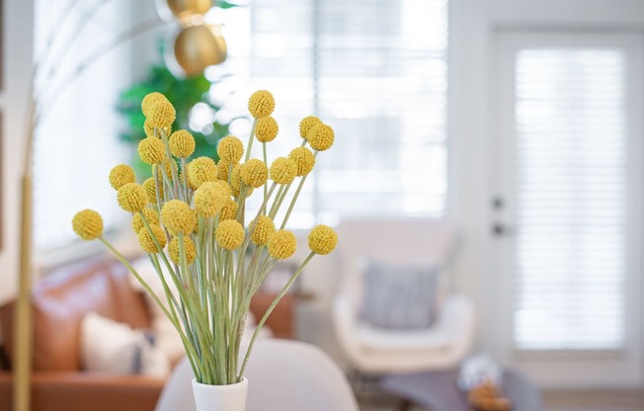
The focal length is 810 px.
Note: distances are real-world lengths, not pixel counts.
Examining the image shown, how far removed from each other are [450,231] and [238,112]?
1447 millimetres

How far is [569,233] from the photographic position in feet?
16.1

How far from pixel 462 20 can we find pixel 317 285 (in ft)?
5.95

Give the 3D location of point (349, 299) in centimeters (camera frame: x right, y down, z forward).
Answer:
(15, 53, 450)

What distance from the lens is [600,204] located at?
492cm

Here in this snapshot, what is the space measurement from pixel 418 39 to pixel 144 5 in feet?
5.49

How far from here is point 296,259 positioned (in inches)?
194

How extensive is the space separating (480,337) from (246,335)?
83.5 inches

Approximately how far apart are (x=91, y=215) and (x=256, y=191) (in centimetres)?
448

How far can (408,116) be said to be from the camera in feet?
16.2

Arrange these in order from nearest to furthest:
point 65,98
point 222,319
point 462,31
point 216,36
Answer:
point 222,319, point 216,36, point 65,98, point 462,31

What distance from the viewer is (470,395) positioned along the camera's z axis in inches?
125

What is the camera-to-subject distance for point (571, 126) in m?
4.92

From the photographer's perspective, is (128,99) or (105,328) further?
(128,99)

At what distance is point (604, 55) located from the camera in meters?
4.91

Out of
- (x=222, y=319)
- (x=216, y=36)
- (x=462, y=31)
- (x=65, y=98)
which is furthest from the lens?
(x=462, y=31)

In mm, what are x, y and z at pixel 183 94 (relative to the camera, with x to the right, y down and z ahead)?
(-739, -592, 4309)

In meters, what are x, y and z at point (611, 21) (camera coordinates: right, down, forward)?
(1.73, -1.10, 4.84)

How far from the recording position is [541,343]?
493cm

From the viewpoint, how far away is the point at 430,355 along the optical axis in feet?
13.4

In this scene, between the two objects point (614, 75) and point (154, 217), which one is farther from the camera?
point (614, 75)

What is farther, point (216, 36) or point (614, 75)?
point (614, 75)

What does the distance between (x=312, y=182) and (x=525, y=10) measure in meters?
1.64
